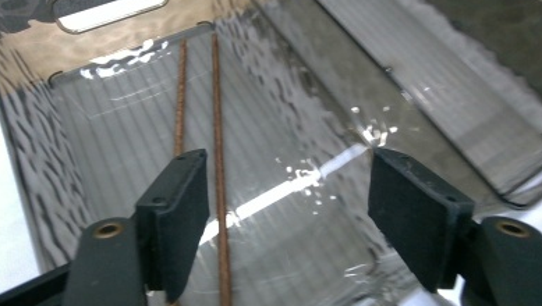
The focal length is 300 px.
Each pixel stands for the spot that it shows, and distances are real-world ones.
Question: What distance separates the spot at x=272, y=121 from the spot at x=485, y=291?
Answer: ~192 millimetres

Question: Is the distance from the camera to the spot at x=485, y=291 smaller than the distance from the camera to the spot at x=29, y=143? Answer yes or no.
Answer: yes

Question: What is the depth value of the spot at x=420, y=56?
Answer: ~286 millimetres

